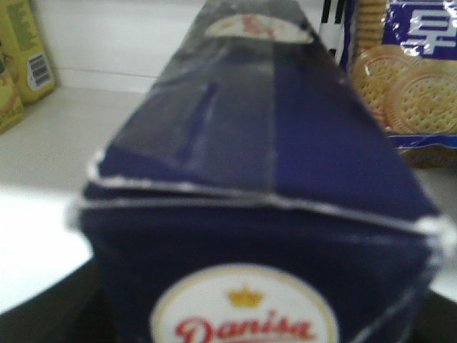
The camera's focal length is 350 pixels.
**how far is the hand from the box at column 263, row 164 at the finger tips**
I estimate 0.073 m.

